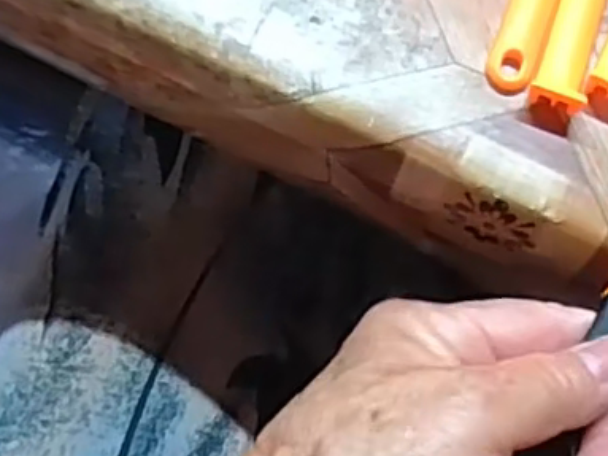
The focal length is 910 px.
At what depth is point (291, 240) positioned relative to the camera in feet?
1.429

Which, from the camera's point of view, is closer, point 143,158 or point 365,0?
point 365,0

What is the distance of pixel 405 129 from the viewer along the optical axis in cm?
26.4

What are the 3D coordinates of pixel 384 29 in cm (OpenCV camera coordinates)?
(2.4, -6.0, 27.3)

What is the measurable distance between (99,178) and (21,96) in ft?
0.542

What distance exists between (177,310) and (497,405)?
21.9 centimetres

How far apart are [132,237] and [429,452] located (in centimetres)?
23.8

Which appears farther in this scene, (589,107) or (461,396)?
(589,107)

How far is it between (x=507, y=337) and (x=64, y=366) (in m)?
0.222

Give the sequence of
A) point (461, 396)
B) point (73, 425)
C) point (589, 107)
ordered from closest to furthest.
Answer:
1. point (461, 396)
2. point (589, 107)
3. point (73, 425)

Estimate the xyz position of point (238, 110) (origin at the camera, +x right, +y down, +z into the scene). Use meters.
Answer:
(-0.019, -0.036, 0.283)

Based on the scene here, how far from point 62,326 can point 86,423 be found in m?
0.042

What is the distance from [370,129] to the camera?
0.871 ft

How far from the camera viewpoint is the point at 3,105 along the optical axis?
565 mm

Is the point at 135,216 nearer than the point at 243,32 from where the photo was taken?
No

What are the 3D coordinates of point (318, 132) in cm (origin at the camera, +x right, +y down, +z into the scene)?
(0.5, -2.8, 27.2)

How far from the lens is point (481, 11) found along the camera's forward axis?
273mm

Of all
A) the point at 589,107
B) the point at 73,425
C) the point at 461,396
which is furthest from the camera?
the point at 73,425

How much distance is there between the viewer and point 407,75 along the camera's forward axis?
0.882ft

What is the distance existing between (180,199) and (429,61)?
17.1cm

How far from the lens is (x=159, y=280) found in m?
0.405

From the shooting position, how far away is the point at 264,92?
0.271m

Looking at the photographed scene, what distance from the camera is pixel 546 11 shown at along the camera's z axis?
10.69 inches
